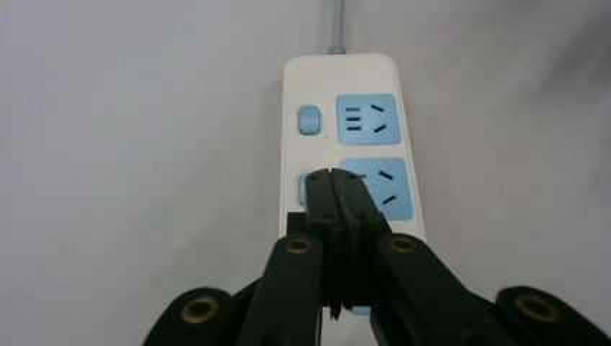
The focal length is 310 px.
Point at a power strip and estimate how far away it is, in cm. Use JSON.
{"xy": [345, 124], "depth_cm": 17.3}
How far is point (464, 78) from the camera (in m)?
0.22
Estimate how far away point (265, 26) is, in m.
0.25
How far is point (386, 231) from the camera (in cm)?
7.9
